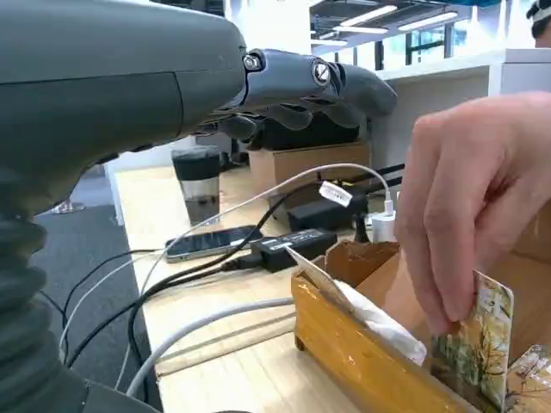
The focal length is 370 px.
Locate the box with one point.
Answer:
(360, 353)

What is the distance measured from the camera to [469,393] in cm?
17.2

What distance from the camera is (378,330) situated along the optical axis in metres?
0.220

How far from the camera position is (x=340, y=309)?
24.6 cm

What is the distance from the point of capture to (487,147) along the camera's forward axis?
15.4 centimetres

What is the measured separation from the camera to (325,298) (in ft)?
0.854

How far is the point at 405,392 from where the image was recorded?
192 mm

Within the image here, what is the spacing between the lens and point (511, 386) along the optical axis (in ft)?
0.633
